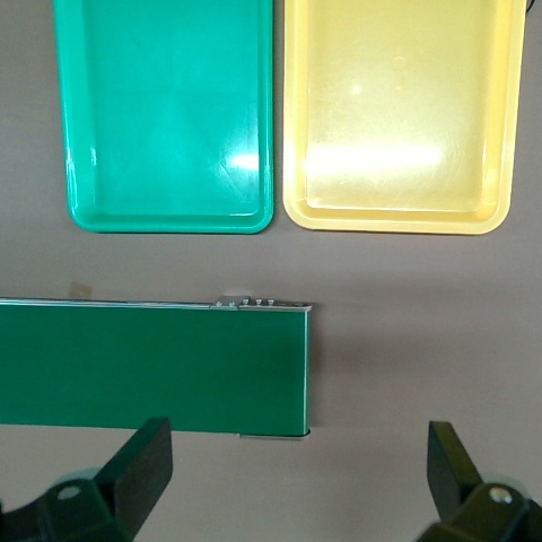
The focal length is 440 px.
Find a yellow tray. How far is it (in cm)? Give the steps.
Pixel: (402, 114)
Opposite edges: (283, 115), (516, 117)
Apparent size = √((516 - 283)² + (117 - 115)²) = 233 px
Physical size ≈ 26.6 cm
Depth = focal length · physical size / apparent size = 440 · 26.6 / 233 = 50.2 cm
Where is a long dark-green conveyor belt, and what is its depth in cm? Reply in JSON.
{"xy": [139, 361], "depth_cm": 50.4}
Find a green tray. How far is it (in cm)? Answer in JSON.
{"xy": [167, 114], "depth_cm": 53.2}
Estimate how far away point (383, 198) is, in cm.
53.6
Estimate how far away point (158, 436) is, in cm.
13.9
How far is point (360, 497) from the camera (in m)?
0.594
